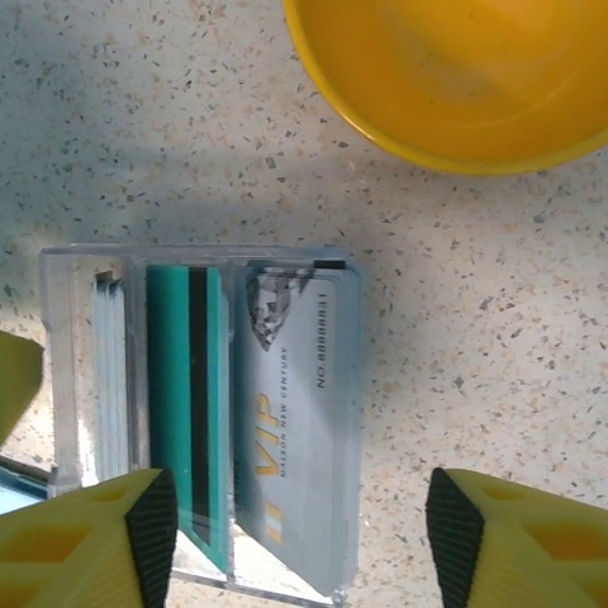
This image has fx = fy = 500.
Which vertical edge of the picture, right or left, is furthest from the yellow bowl at 460,85?
left
Which way should the yellow bowl at 460,85 be pushed to move it toward the nearest side edge of the photo, left or right?
right
